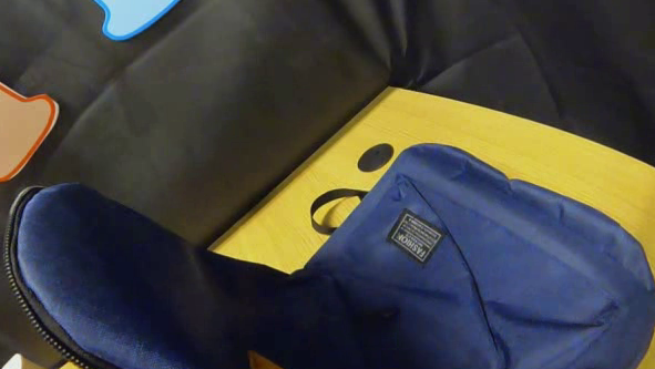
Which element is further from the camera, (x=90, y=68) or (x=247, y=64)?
(x=247, y=64)

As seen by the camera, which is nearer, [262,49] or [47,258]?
[47,258]

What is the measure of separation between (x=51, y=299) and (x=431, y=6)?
2.504ft

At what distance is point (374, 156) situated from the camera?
1.769 ft

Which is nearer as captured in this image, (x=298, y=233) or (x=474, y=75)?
(x=298, y=233)

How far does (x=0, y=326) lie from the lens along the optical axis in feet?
1.41

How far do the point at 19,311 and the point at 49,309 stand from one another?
0.66 metres

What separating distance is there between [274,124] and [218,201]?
0.17m

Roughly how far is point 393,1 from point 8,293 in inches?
37.33

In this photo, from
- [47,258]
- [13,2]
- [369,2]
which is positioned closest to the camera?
[47,258]

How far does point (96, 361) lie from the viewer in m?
0.07

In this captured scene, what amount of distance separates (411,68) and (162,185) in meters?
0.53

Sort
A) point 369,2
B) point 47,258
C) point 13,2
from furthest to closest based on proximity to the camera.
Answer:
point 369,2, point 13,2, point 47,258

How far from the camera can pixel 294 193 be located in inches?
22.53

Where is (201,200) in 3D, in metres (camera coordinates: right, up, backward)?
(-0.197, -0.027, -0.532)

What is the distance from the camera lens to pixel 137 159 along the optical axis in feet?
1.52

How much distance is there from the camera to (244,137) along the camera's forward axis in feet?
1.76

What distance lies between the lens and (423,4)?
2.006 feet

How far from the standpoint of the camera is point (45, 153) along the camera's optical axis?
387 mm

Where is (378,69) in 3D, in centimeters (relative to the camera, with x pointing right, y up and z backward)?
(10.3, 23.8, -62.3)

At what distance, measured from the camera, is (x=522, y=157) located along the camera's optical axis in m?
0.39

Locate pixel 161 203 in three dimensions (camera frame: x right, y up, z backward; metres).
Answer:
(-0.255, -0.031, -0.504)

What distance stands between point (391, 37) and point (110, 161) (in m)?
0.55
